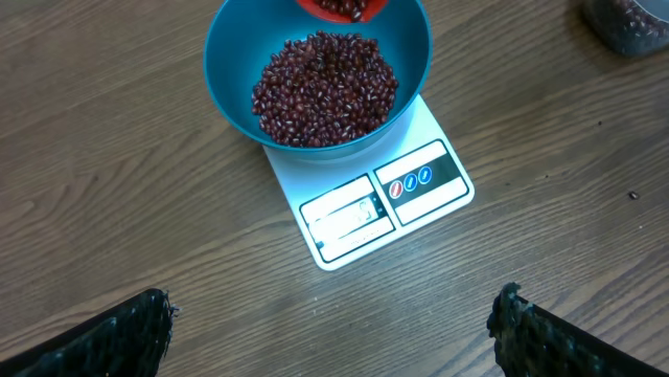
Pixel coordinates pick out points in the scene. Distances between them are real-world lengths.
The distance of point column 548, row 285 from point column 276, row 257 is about 23.4 cm.
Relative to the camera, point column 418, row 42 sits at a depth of 25.7 cm.
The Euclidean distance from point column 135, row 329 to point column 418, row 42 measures 25.4 cm.
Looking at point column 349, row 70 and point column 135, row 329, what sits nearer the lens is point column 135, row 329.
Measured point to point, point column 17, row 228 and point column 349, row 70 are 36.3 cm apart.
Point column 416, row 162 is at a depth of 30.1 cm.
